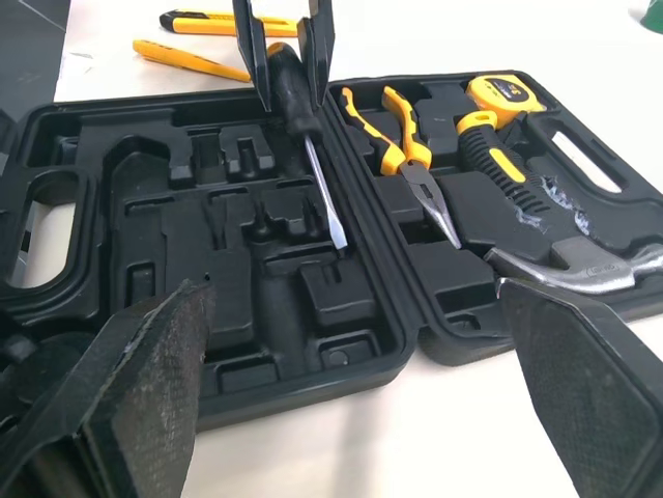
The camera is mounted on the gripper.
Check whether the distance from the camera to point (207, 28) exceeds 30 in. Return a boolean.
false
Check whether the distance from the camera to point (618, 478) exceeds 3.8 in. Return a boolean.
false
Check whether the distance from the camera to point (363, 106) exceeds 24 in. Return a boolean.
false
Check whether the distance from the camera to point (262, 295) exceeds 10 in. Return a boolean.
false
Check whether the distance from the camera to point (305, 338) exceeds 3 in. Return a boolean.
true
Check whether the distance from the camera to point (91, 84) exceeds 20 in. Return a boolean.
false
